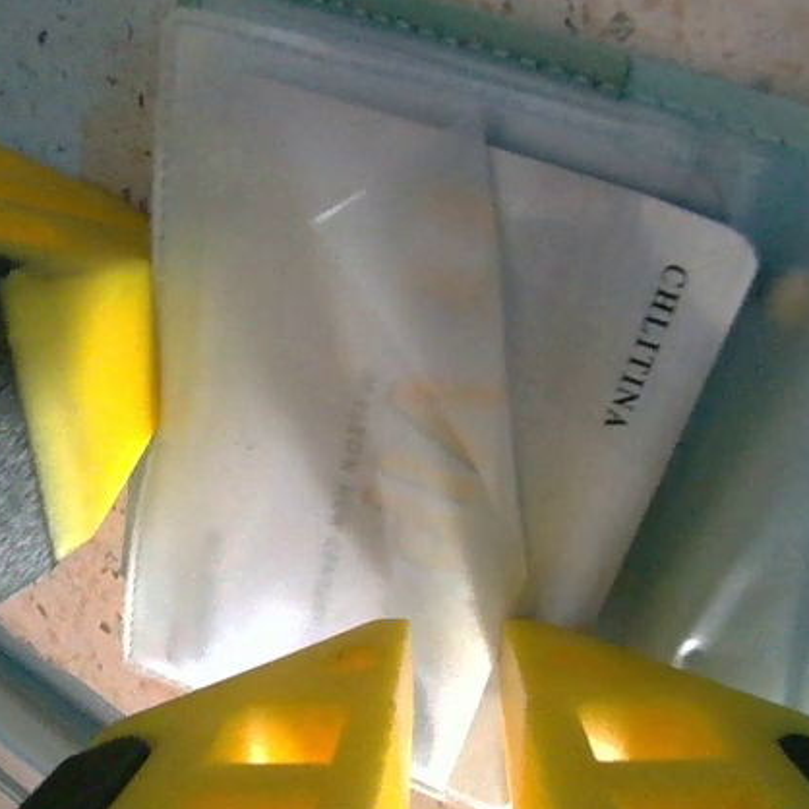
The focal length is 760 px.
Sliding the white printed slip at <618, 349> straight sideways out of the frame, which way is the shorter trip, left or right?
right

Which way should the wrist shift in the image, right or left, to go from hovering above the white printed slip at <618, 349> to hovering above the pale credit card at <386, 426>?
left

